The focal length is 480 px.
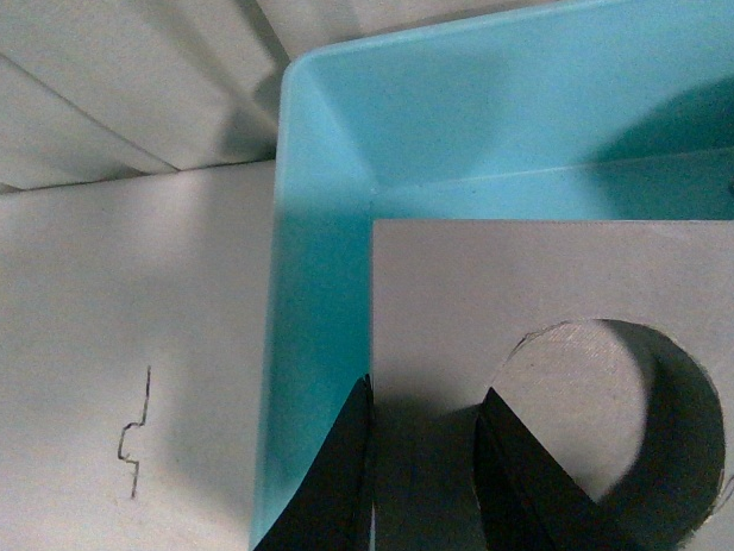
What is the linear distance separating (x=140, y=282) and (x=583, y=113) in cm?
27.2

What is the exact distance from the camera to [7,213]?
35.6cm

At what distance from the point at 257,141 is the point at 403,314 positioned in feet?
0.73

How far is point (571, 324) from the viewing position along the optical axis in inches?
4.36

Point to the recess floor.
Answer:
(570, 370)

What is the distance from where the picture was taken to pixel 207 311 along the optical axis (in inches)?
11.26

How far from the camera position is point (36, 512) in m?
0.27

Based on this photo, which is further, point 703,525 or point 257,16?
point 257,16

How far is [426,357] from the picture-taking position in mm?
95

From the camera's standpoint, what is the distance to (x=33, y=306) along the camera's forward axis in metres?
0.32

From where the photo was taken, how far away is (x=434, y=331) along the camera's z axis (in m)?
0.10

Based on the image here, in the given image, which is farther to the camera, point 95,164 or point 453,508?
point 95,164

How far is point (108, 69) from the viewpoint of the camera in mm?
217

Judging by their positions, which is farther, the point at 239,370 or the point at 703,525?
the point at 239,370

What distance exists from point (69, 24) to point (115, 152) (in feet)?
0.40

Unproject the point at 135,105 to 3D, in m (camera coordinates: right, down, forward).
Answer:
(-0.120, -0.088, 0.245)

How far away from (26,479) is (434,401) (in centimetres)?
30.1

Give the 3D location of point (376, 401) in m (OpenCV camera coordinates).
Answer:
(0.002, 0.024, 0.092)
